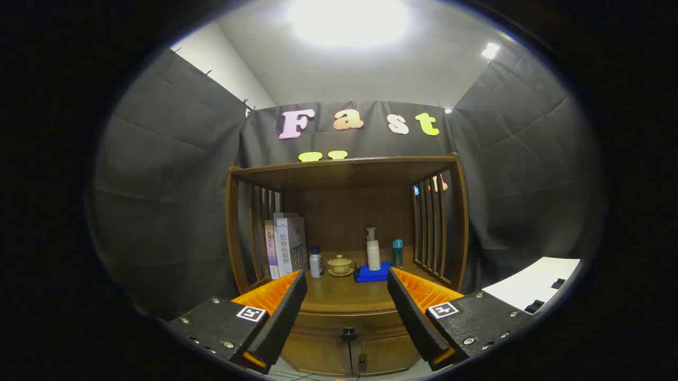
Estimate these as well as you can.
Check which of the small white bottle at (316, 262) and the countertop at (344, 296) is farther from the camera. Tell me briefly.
The more distant is the small white bottle.
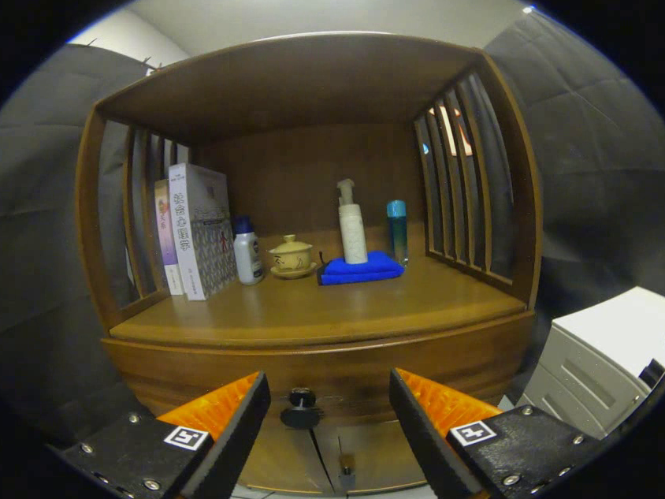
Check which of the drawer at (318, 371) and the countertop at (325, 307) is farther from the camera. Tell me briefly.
The more distant is the countertop.
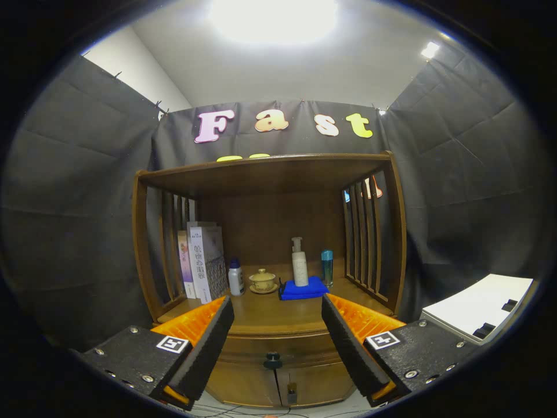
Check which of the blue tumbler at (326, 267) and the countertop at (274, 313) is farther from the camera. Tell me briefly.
The more distant is the blue tumbler.
